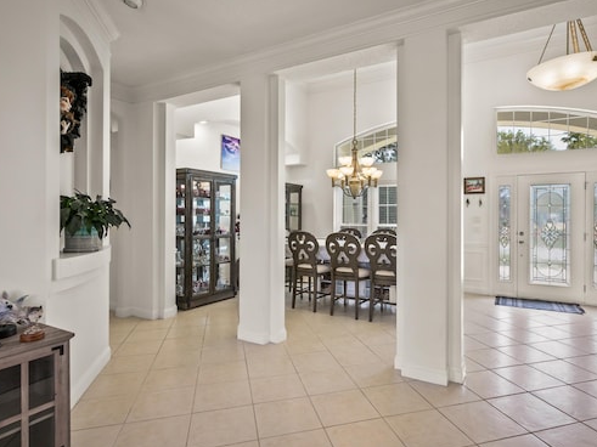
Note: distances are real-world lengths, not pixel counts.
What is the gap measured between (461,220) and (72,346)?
2.84 meters

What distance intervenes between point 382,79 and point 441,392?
545cm

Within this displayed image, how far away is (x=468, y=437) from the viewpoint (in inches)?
81.0

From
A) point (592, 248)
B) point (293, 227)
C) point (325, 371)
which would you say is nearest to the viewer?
point (325, 371)

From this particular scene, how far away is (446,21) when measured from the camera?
260 centimetres

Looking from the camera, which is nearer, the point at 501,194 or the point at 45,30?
the point at 45,30

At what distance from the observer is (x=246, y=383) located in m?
2.86

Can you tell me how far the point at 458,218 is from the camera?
2671 millimetres

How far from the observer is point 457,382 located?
272 cm

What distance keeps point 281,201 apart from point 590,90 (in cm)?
460

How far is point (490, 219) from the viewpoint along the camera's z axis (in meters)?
5.60

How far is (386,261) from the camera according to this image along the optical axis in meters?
4.41

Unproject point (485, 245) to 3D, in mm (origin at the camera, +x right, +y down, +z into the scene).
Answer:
(2950, 353, 5657)

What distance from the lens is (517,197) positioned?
212 inches

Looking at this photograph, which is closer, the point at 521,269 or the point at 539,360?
the point at 539,360

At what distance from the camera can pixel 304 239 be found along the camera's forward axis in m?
4.90

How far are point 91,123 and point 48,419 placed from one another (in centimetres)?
224

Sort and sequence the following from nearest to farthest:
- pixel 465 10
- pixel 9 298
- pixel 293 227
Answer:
pixel 9 298 < pixel 465 10 < pixel 293 227

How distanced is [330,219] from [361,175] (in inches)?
75.0

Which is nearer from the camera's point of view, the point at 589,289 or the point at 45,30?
the point at 45,30

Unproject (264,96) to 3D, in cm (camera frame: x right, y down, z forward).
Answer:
(-31, -122, 360)

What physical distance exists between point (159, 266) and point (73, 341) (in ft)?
6.62

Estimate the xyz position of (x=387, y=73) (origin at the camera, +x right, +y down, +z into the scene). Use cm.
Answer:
(156, -261, 635)
